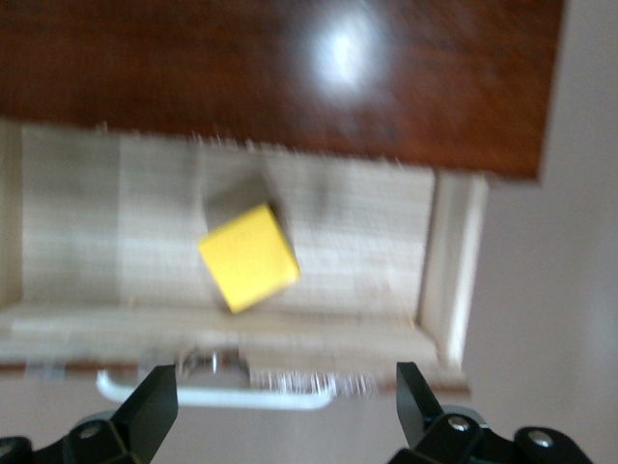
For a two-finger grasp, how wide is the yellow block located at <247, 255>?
about 2.2 in
